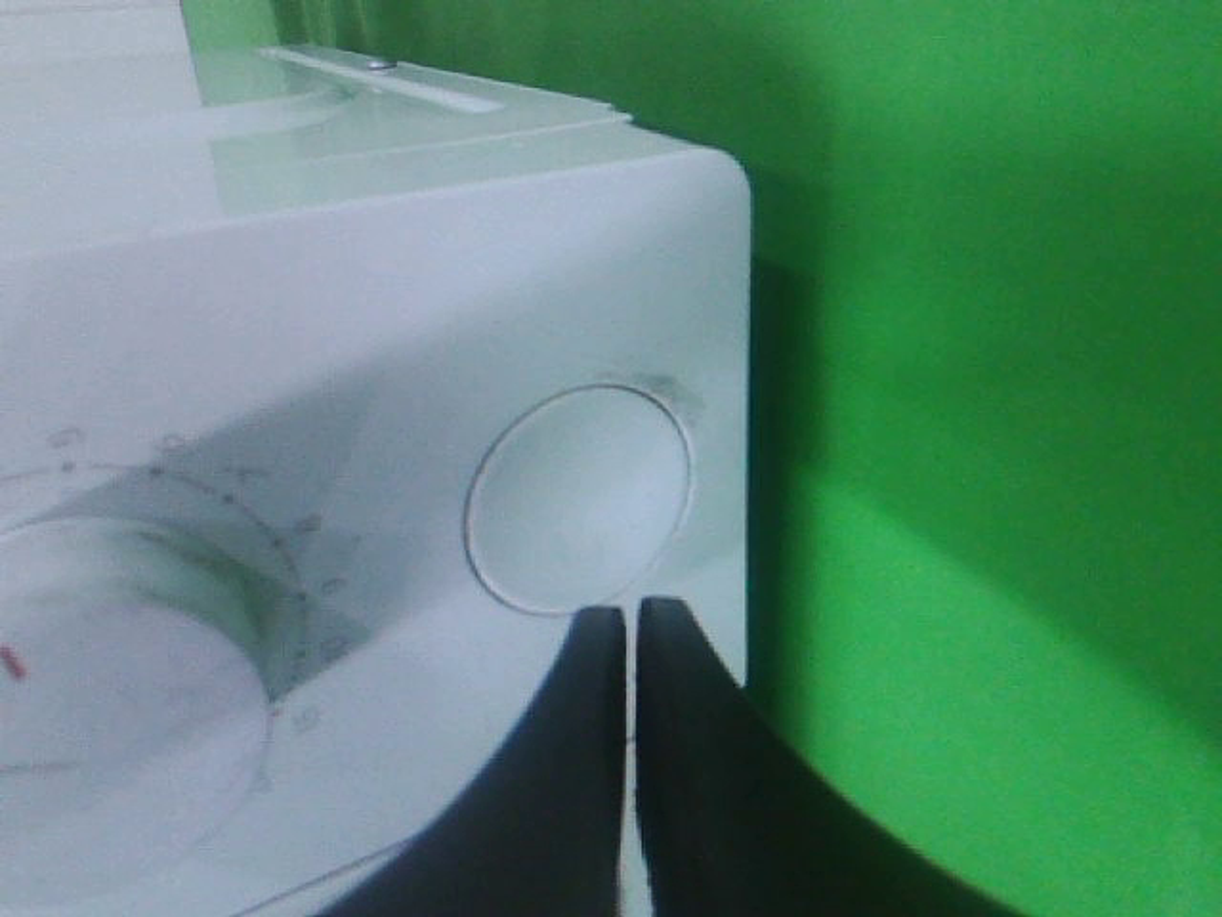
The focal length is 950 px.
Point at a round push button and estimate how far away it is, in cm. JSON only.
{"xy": [581, 499], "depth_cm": 13.1}
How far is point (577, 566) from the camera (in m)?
0.13
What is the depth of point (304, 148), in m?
0.14
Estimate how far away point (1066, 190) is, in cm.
10.1
